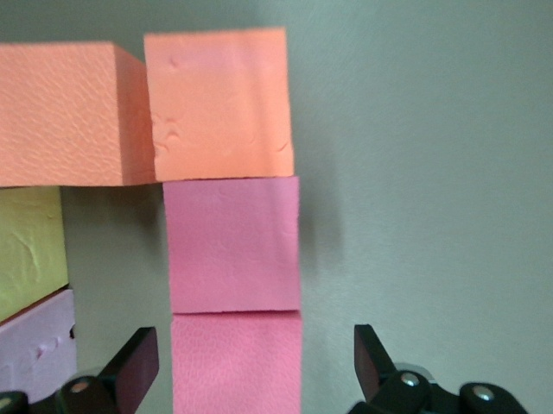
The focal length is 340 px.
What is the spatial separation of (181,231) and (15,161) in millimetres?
73

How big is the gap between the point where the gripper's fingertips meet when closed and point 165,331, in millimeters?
81

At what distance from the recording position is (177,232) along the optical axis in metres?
0.143

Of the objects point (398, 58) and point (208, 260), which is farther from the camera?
point (398, 58)

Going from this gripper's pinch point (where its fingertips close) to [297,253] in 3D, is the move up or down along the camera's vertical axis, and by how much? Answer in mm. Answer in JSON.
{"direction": "up", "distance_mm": 40}

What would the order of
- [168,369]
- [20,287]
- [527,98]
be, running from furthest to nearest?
[168,369]
[527,98]
[20,287]

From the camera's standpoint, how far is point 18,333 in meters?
0.170

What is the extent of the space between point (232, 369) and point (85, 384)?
63 millimetres

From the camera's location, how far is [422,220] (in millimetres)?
203

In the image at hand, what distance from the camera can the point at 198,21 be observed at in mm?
189

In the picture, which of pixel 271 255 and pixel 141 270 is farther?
pixel 141 270

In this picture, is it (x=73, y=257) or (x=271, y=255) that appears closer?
(x=271, y=255)

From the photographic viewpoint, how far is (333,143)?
7.77 inches

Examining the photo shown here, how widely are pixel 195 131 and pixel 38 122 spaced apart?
0.063 m

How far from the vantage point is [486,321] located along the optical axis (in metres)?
0.211

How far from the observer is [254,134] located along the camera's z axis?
0.139 m

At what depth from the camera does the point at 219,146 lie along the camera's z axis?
0.140 m

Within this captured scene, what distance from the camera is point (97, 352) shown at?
215mm

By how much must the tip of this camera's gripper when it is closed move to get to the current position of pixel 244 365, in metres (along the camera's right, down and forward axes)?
(-0.005, 0.010, -0.015)

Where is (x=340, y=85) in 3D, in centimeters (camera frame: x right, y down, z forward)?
(3.6, -7.1, 19.3)

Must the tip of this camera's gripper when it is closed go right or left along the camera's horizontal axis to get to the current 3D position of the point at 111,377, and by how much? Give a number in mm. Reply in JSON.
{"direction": "left", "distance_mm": 46}

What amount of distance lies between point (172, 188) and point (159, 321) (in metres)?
0.111

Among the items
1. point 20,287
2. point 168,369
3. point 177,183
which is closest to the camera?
point 177,183

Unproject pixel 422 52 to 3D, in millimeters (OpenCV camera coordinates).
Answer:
(82, -90, 190)

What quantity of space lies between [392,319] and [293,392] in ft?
0.299

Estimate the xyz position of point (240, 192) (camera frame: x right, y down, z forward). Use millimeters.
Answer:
(-16, -7, 142)

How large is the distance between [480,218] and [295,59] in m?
0.146
